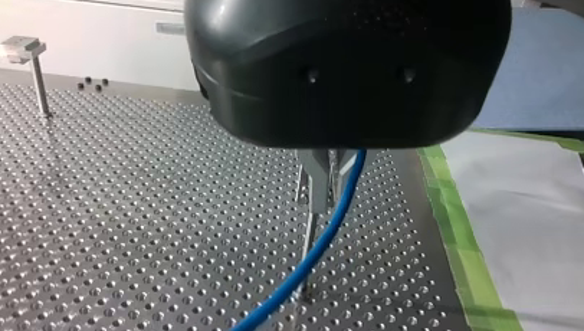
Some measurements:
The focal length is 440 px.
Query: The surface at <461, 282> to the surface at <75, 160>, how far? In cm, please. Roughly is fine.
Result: 48 cm.
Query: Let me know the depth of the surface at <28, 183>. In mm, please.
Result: 505 mm.
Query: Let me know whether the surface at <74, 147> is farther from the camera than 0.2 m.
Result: Yep.
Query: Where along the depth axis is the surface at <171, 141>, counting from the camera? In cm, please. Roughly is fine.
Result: 63 cm.
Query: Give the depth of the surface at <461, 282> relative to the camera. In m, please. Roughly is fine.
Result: 0.44 m.
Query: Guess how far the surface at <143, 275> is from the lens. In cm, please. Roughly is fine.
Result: 40 cm.
